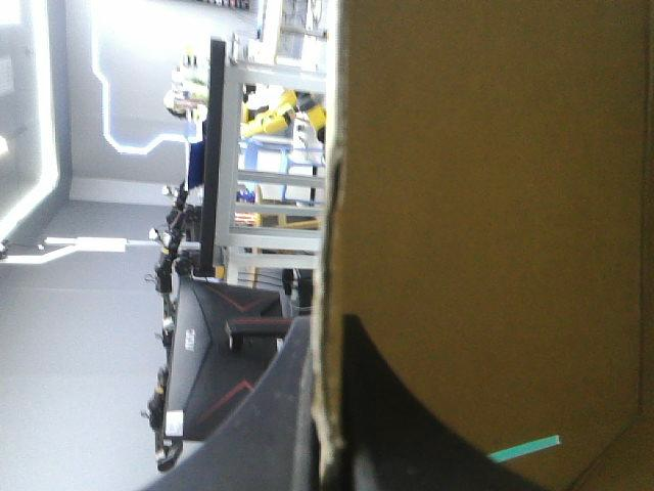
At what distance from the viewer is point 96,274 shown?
4.405 meters

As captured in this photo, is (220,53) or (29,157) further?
(29,157)

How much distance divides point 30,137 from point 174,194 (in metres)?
2.800

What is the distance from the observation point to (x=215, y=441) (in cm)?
7.0

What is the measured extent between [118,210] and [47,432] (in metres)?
2.401

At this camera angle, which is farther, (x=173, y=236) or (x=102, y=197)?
(x=102, y=197)

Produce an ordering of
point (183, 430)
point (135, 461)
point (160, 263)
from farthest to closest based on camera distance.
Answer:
point (135, 461)
point (160, 263)
point (183, 430)

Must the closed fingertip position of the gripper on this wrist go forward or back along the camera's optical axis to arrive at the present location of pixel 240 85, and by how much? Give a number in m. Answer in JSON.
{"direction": "forward", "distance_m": 1.576}

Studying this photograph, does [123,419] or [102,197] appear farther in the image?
[102,197]

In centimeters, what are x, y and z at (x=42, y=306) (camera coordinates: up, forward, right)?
(-68.1, 403.1, -221.4)

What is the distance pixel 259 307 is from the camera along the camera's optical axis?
183.4 cm

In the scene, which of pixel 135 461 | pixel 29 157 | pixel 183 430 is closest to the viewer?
pixel 183 430

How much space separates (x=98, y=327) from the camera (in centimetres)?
395.1

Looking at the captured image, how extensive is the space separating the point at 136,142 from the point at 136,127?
6.16 inches

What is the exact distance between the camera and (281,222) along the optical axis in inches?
137.58

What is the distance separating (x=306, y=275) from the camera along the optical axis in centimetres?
236.6

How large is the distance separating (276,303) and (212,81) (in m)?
0.822

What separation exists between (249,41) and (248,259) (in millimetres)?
3347

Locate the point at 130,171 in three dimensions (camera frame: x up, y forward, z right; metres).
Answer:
(0.506, 5.252, -1.991)

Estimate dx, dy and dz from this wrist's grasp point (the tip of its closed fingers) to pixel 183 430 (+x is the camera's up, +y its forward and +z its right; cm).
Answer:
(-59.3, 139.6, -41.6)

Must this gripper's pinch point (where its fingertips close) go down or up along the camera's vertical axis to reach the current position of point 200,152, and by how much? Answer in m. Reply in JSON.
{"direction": "up", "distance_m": 0.291}

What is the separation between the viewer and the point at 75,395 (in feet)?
11.357

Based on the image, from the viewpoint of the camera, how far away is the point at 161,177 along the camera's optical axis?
533.2 cm

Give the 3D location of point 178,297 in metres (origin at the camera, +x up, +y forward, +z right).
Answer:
(-0.276, 1.819, -0.519)

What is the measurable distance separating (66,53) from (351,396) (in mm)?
5504

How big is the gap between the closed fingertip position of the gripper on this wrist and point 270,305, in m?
1.783

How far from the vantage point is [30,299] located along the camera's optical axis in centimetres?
407.8
